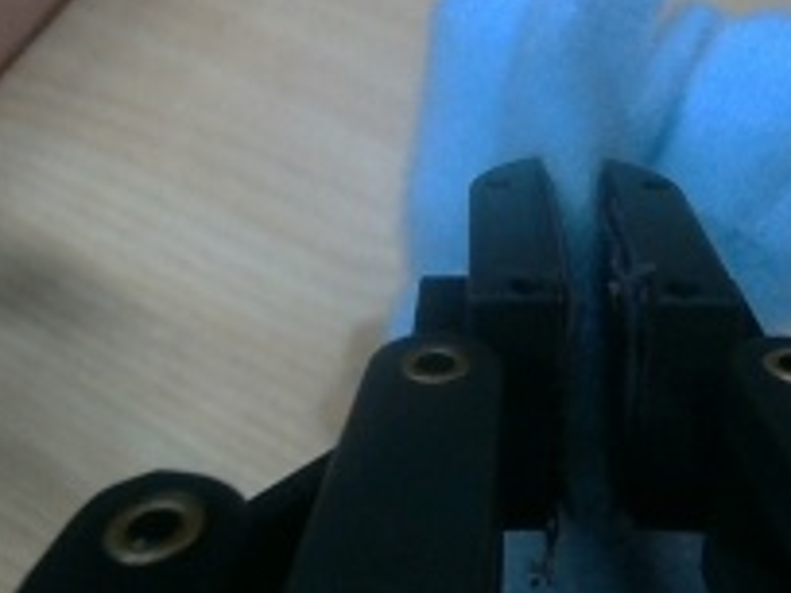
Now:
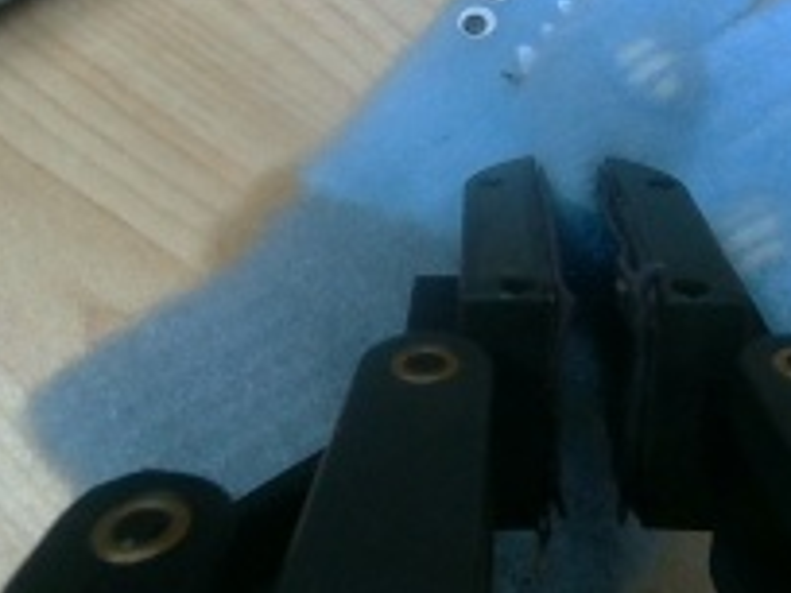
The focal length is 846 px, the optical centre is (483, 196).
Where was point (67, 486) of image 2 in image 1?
out of view
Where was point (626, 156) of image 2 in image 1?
moved
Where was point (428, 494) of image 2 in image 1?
on the gripper
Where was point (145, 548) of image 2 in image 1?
on the gripper
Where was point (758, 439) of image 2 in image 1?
on the gripper
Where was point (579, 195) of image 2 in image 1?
moved
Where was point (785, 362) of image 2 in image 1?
on the gripper
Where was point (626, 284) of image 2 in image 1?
on the gripper
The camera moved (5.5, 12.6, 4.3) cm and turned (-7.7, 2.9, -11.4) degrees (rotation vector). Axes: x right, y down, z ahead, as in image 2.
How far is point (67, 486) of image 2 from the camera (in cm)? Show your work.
In image 1: out of view, so can't triangulate
Estimated depth ≈ 9.8 cm
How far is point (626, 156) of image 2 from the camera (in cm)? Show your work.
In image 1: it moved, so can't triangulate
Estimated depth ≈ 10.2 cm
